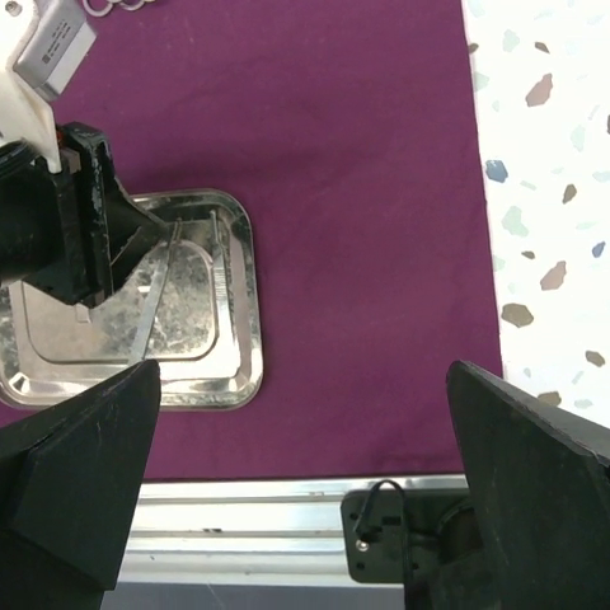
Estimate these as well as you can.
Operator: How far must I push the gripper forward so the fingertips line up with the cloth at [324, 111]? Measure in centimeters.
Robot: 24.5 cm
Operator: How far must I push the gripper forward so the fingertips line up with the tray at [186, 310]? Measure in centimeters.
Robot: 16.5 cm
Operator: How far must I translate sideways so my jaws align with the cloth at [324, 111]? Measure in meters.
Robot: 0.013 m right
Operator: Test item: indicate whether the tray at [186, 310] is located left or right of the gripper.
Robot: left
